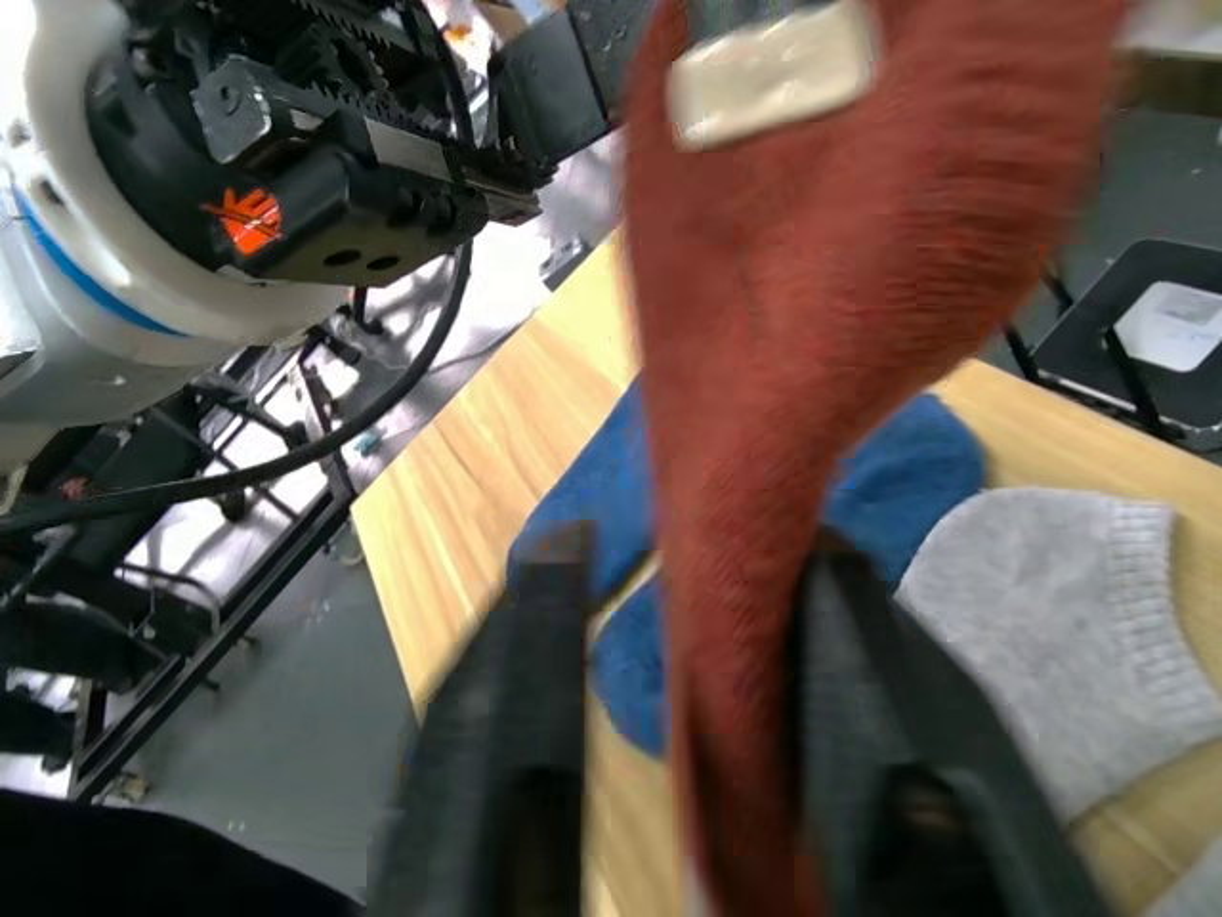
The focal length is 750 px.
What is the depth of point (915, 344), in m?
0.067
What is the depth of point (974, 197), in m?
0.064
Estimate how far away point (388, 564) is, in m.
0.475
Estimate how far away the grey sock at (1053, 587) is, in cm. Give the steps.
Real span ≈ 9.2 cm
Opposite edges: (998, 490), (1154, 766)
Span in the image = √((1154 - 998)² + (766 - 490)²) = 317 px
Distance = focal length × real span / span in the image = 750 × 9.2 / 317 = 21.8 cm
